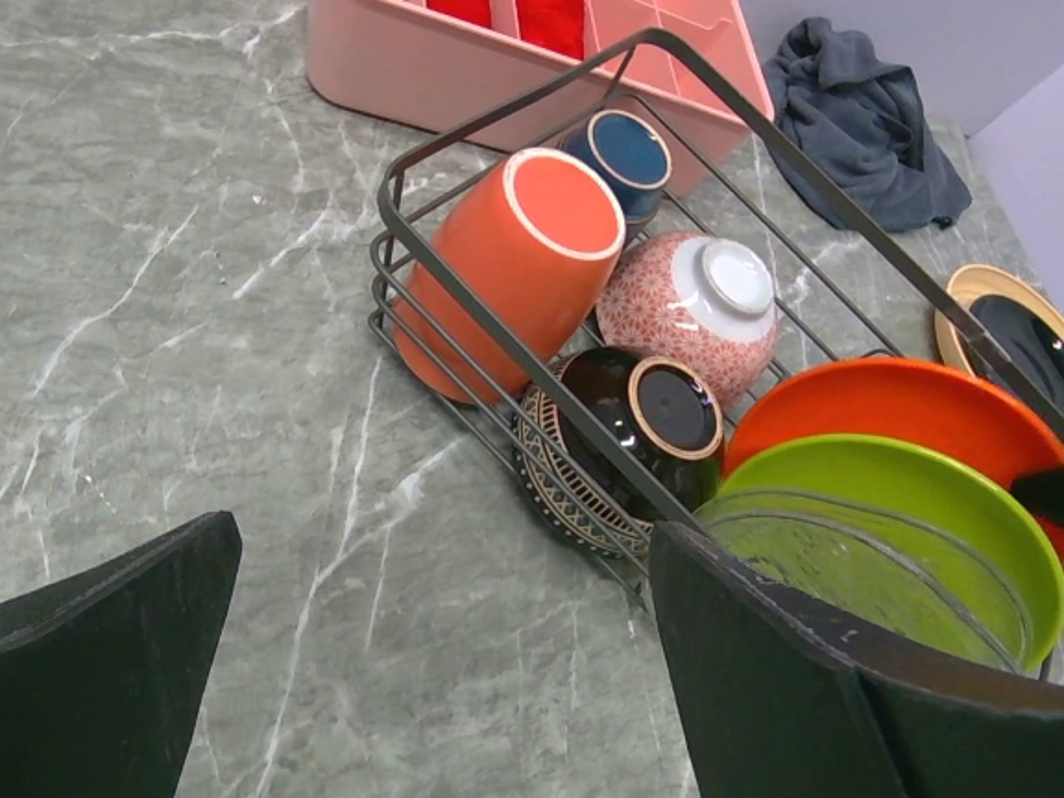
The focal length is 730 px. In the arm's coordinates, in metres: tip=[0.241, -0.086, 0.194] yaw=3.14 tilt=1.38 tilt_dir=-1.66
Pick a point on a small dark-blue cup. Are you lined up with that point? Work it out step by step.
Small dark-blue cup: at (614, 143)
Spot straight below the gripper: (281, 677)
Error right in the image ≈ 0.113 m
Error up in the image ≈ 0.252 m
Image right, in the arm's axes = (cos(yaw), sin(yaw)) = (cos(3.14), sin(3.14)) = (-1.000, 0.002)
Image up, in the arm's axes = (-sin(yaw), cos(yaw)) = (-0.002, -1.000)
Move = error right × image right + error up × image up = 0.113 × (-1.000, 0.002) + 0.252 × (-0.002, -1.000) = (-0.114, -0.252) m
New position = tip + move = (0.241, -0.086) + (-0.114, -0.252) = (0.127, -0.338) m
Length of the move = √((-0.114)² + (-0.252)²) = 0.277 m
Lined up (within 0.02 m)? 0.277 ≥ 0.02, so no
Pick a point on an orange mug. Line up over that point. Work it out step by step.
Orange mug: at (532, 239)
Spot straight below the gripper: (281, 677)
Error right in the image ≈ 0.054 m
Error up in the image ≈ 0.148 m
Image right, in the arm's axes = (cos(yaw), sin(yaw)) = (cos(3.14), sin(3.14)) = (-1.000, 0.002)
Image up, in the arm's axes = (-sin(yaw), cos(yaw)) = (-0.002, -1.000)
Move = error right × image right + error up × image up = 0.054 × (-1.000, 0.002) + 0.148 × (-0.002, -1.000) = (-0.054, -0.148) m
New position = tip + move = (0.241, -0.086) + (-0.054, -0.148) = (0.187, -0.234) m
Length of the move = √((-0.054)² + (-0.148)²) = 0.158 m
Already lined up (within 0.02 m)? 0.158 ≥ 0.02, so no
